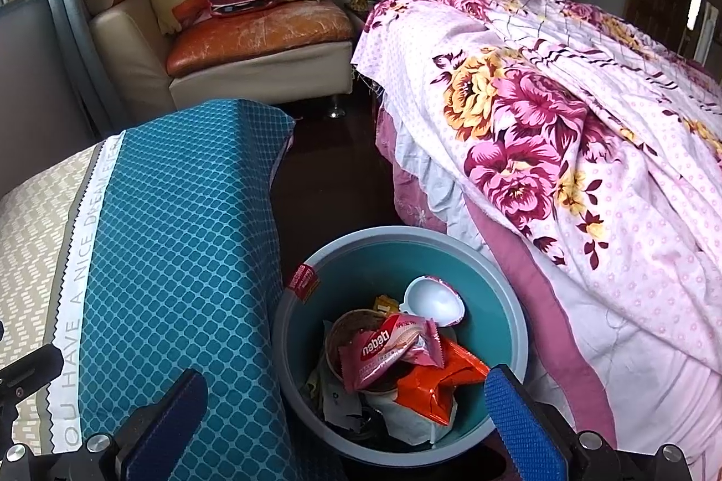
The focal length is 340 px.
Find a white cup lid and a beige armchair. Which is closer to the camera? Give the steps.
White cup lid: at (432, 300), depth ≈ 38.8 cm
Beige armchair: at (240, 46), depth ≈ 86.6 cm
Comparison: 38.8 < 86.6
Closer to the camera: white cup lid
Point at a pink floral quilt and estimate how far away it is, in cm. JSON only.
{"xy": [600, 151], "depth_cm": 23.7}
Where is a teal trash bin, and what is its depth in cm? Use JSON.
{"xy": [507, 300], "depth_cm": 30.2}
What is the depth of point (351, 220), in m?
1.018
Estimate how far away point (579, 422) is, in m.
0.257
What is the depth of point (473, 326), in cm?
37.3
